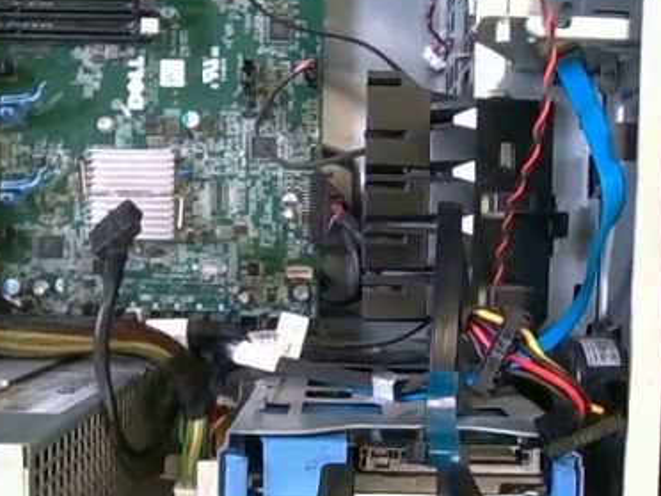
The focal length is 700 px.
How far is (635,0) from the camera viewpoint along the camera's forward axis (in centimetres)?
21.3

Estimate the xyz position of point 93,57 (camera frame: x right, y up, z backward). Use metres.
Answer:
(-0.120, 0.096, -0.360)

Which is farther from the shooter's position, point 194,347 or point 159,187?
point 159,187

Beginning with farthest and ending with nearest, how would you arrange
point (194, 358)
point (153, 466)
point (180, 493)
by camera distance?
point (153, 466)
point (194, 358)
point (180, 493)

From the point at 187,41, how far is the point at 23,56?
0.271 ft

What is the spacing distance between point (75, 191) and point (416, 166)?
180 mm

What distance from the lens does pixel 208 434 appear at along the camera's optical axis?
297 mm

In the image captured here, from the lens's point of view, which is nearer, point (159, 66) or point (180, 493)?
point (180, 493)

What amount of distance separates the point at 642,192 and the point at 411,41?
193 mm

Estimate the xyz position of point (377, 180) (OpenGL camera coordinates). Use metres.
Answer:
(0.019, 0.027, -0.284)

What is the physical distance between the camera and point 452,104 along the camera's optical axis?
27.9 centimetres

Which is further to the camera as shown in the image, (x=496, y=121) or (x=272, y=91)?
(x=272, y=91)

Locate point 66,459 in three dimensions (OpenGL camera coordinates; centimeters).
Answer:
(-9.3, -7.4, -24.2)

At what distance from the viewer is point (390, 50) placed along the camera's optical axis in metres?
0.37

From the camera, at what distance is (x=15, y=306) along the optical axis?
317 mm

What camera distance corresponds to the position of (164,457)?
352mm

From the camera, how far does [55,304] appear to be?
1.176 ft

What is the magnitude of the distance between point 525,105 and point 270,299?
0.16 meters

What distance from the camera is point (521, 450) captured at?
0.732 feet

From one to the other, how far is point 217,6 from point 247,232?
115 millimetres

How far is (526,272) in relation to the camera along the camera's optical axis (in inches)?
10.64

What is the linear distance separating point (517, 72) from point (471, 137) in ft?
0.10

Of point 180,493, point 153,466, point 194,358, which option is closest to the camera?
point 180,493
